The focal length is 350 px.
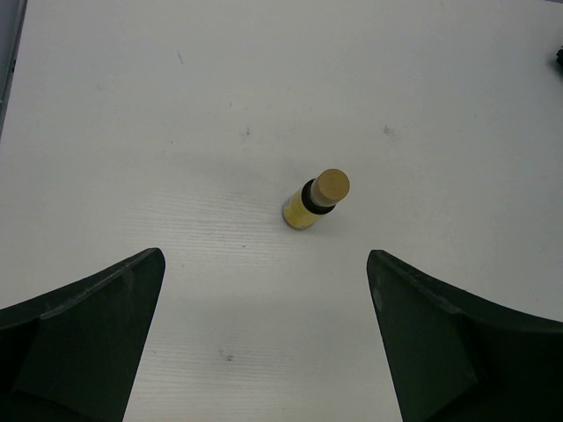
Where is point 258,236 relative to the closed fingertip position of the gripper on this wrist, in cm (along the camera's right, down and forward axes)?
(-1.9, 0.7, 27.0)

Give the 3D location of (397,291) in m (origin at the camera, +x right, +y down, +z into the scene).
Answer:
(0.040, 0.025, 0.115)

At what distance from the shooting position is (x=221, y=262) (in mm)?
409

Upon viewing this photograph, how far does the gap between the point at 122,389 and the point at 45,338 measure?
48mm

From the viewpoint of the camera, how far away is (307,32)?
47.5 centimetres

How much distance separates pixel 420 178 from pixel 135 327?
429 millimetres

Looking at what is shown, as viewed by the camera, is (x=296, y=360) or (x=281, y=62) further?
(x=281, y=62)

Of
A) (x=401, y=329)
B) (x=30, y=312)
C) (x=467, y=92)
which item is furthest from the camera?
(x=467, y=92)

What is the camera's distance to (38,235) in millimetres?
386

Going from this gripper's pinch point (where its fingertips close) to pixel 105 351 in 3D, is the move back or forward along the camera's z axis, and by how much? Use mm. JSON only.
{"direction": "back", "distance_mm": 49}

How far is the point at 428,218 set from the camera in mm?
455

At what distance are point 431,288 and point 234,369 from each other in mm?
345

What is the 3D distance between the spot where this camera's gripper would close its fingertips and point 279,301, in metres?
0.275

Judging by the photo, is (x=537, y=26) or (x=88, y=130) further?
(x=537, y=26)

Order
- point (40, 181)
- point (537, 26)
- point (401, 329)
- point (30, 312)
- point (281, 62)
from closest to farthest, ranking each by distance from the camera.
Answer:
point (30, 312) → point (401, 329) → point (40, 181) → point (281, 62) → point (537, 26)

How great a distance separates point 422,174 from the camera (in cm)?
46.4

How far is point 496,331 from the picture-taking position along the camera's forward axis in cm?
6.3

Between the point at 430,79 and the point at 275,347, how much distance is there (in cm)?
42.4

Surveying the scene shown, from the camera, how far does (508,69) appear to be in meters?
0.513

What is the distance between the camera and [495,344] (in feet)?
0.207

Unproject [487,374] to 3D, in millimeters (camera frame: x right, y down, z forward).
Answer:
(40, 30, 66)

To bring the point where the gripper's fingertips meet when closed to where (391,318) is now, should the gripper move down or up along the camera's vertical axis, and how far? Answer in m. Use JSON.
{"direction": "down", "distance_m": 0.019}

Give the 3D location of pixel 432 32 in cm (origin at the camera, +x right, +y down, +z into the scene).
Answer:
(22.9, -27.2, 50.4)

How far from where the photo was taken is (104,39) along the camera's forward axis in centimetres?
43.4

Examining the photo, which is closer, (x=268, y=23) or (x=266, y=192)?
(x=266, y=192)

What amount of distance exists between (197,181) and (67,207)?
0.152m

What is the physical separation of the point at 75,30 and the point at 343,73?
352 mm
